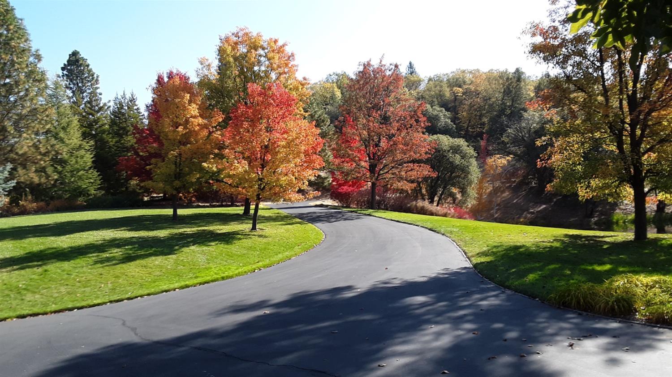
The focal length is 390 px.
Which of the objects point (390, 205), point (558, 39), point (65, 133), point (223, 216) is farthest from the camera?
point (65, 133)

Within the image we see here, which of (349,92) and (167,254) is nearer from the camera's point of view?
(167,254)

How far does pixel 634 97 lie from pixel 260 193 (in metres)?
15.1

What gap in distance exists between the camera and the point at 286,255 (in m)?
14.5

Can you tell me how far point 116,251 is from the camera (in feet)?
50.0

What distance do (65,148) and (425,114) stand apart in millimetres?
39776

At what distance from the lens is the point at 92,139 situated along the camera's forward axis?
43.4 metres

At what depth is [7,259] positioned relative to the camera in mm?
13977

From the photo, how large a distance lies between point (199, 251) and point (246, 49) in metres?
18.0

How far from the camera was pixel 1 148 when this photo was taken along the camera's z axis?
25.9 metres

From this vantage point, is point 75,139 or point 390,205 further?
point 75,139

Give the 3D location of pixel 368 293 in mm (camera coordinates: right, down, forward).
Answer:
(725, 2314, 8672)

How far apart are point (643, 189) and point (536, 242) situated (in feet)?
13.4

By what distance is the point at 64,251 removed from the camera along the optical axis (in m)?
15.0

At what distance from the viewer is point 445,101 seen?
6656cm

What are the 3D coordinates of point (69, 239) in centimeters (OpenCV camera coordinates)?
(-1150, 222, 1700)

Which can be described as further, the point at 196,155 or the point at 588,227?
the point at 588,227

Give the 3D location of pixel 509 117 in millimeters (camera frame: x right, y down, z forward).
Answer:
(23230, -9467, 52812)

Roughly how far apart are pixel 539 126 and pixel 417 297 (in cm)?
3439

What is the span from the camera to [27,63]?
93.5 feet

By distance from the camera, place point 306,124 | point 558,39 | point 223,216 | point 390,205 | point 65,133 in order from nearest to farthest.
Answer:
1. point 558,39
2. point 306,124
3. point 223,216
4. point 390,205
5. point 65,133

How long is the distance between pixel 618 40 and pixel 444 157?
30461 millimetres

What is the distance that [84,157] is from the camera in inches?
1476
